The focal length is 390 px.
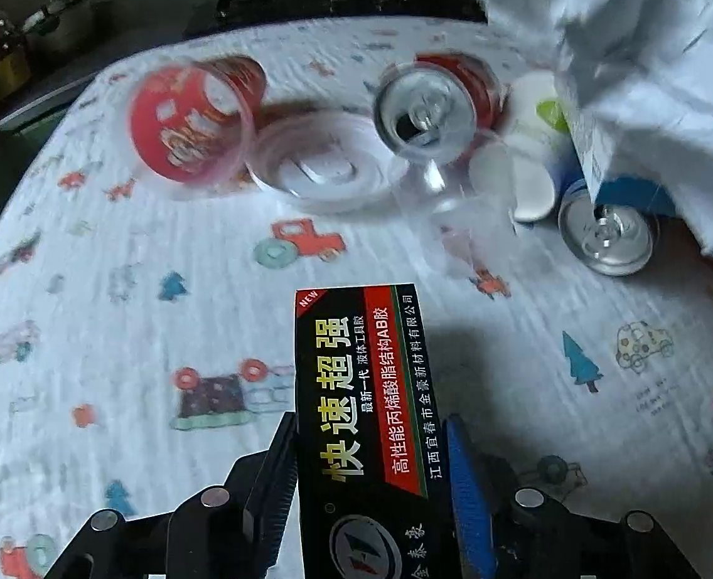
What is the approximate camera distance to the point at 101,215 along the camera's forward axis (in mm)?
221

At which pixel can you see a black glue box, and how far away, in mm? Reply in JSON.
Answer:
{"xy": [363, 441], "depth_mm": 106}

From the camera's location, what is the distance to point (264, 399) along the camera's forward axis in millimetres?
148

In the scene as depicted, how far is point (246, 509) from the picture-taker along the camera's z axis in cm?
7.2

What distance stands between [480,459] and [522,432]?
63 mm

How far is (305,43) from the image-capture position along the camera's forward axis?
16.80 inches

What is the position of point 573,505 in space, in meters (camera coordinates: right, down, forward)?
(0.086, 0.084, 0.118)

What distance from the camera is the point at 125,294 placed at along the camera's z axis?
180 millimetres

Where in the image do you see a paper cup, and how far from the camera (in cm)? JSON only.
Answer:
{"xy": [536, 152], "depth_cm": 17.4}

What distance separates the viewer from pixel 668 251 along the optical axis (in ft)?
0.685

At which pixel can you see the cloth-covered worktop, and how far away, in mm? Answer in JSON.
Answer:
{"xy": [118, 310], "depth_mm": 174}

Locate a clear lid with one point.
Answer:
(325, 169)

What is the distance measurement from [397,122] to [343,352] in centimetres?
12.9

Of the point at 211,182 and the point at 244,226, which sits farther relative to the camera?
the point at 211,182

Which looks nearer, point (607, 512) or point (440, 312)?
point (607, 512)

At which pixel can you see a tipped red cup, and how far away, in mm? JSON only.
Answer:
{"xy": [194, 121], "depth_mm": 203}

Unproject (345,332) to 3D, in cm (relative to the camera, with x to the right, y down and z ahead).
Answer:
(-0.4, 1.4, 12.7)

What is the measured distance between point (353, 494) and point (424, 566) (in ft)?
0.096

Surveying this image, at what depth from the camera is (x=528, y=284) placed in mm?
185

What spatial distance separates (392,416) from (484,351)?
0.069 metres

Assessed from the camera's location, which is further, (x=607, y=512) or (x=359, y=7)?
(x=359, y=7)

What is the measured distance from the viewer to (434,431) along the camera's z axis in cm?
10.8
